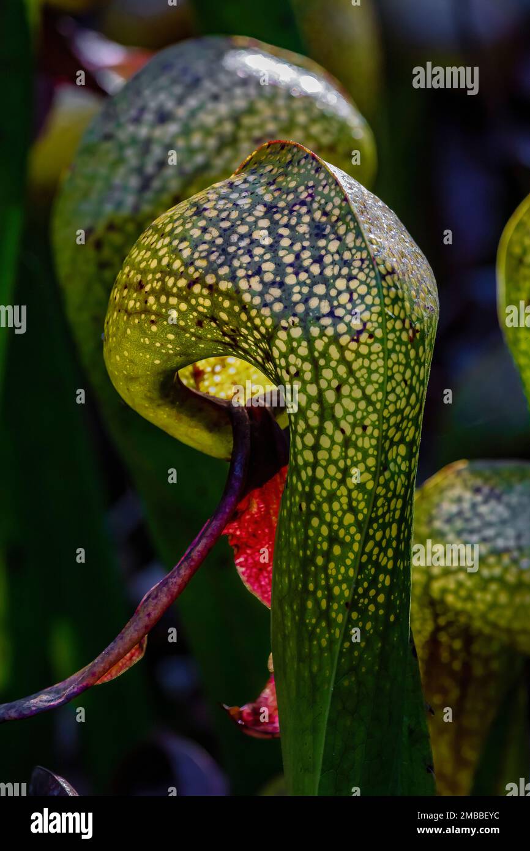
Q: Tell me how far into the scene the red flower part at pixel 257,534 sits, measured from the camera.
A: About 239 mm.
